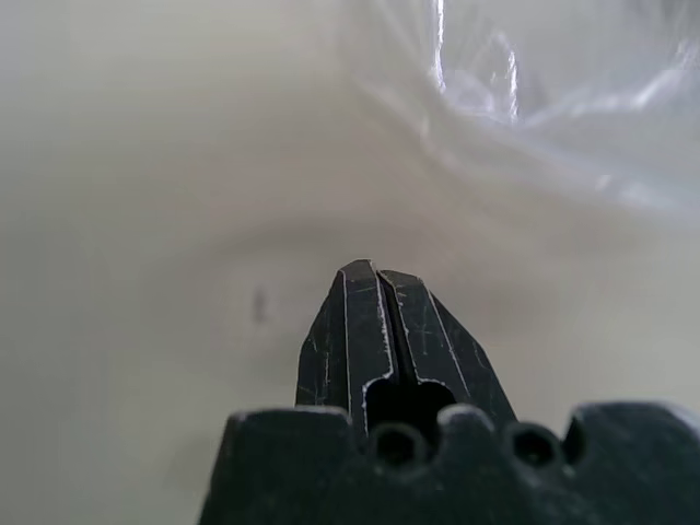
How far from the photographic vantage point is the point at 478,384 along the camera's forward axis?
0.208 ft

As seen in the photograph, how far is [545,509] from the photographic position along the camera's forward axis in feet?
0.154

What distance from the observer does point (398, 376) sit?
0.214 feet

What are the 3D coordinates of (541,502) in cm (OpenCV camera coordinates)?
(2.2, 2.7, 4.8)

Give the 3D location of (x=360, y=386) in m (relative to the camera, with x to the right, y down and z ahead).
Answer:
(0.002, 0.018, 0.062)

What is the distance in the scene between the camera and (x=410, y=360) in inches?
2.62

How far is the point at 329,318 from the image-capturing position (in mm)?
75

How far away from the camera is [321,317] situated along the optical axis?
3.05 inches

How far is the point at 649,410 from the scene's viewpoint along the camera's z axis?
2.20 inches

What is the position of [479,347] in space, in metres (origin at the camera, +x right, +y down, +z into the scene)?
(0.022, 0.014, 0.070)

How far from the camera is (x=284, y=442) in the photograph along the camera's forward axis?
0.055 metres

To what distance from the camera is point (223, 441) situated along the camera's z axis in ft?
0.182
